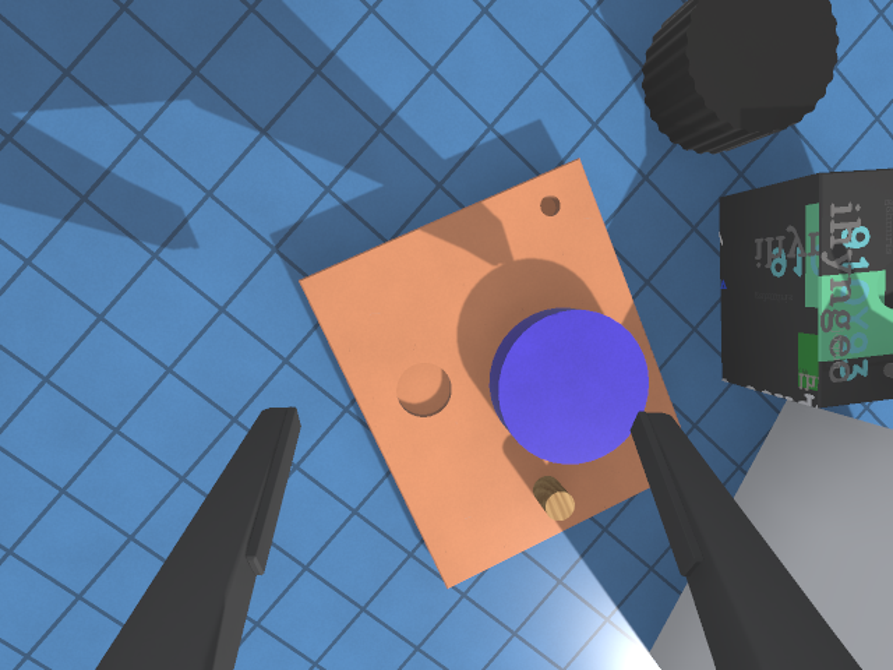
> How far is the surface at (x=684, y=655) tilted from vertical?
About 0 degrees
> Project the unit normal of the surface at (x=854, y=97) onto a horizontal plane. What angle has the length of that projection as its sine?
About 0 degrees
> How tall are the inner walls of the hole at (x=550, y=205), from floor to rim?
About 0.4 centimeters
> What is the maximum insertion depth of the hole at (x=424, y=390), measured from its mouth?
About 0.3 centimeters
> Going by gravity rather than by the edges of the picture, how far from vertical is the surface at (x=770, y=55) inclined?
About 90 degrees
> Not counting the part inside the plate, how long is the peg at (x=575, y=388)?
About 1.3 centimeters
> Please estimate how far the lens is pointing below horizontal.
About 80 degrees
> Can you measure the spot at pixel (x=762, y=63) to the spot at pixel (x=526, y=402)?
About 12.3 centimeters
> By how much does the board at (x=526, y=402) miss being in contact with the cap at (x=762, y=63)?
About 3.4 centimeters
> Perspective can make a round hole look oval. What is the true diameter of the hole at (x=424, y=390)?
About 1.8 centimeters
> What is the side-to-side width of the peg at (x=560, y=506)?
About 0.9 centimeters
